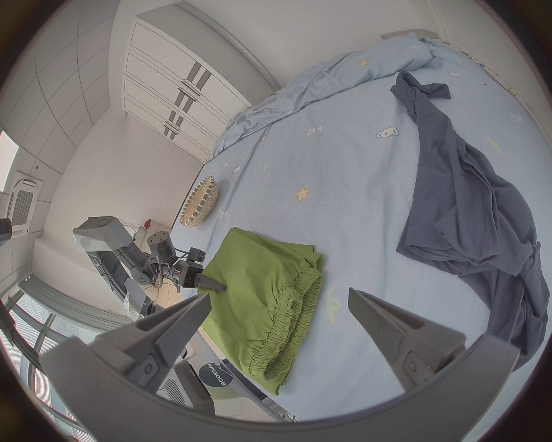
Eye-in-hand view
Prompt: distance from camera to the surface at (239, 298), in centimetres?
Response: Depth: 26.6 cm.

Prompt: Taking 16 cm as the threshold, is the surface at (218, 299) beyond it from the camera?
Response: yes

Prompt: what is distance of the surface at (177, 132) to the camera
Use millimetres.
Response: 1705 mm.

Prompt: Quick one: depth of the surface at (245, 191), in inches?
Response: It's 20.4 in away.

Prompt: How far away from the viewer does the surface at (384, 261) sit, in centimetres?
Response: Around 17.9 cm.

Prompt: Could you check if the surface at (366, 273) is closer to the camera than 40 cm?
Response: yes

